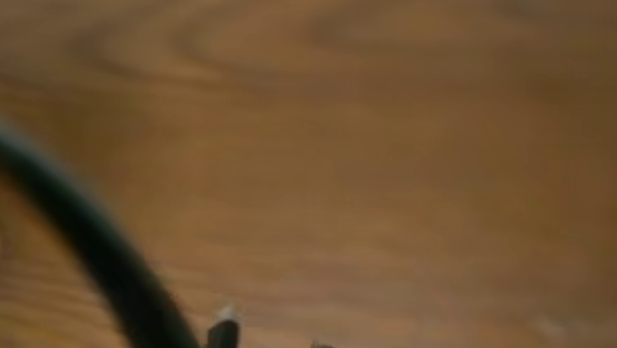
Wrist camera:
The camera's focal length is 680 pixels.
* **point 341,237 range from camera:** 46.7 cm.
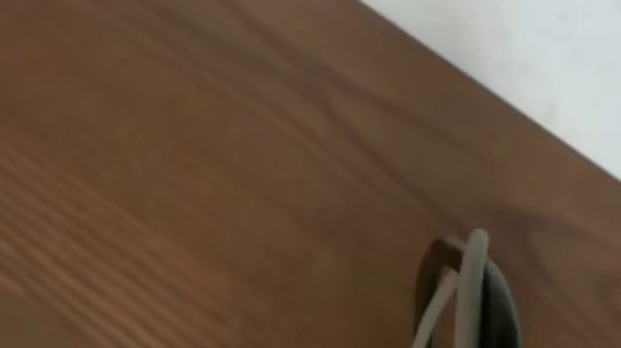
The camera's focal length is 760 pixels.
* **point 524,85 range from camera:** 62.0 cm.
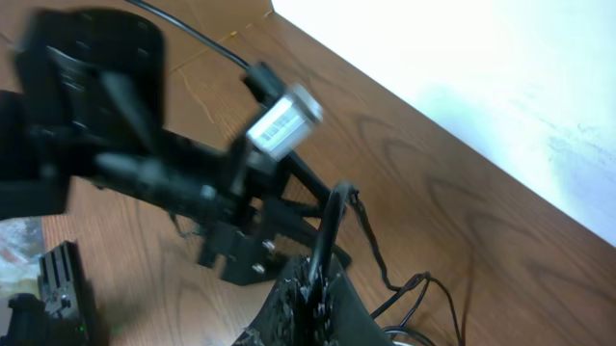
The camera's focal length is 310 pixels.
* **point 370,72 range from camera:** 71.4 cm.
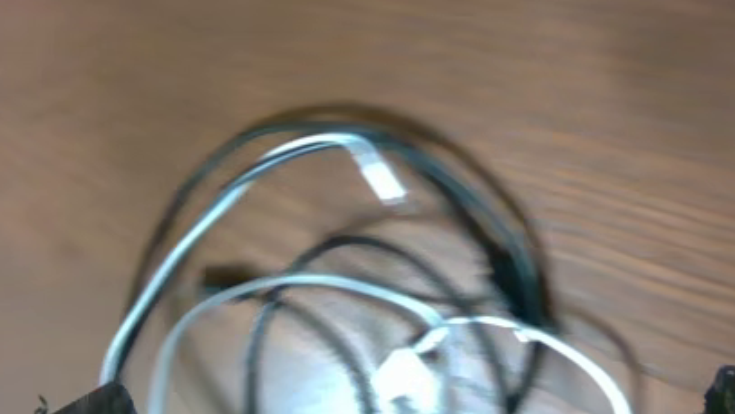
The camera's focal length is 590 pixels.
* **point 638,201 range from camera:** 21.7 cm.
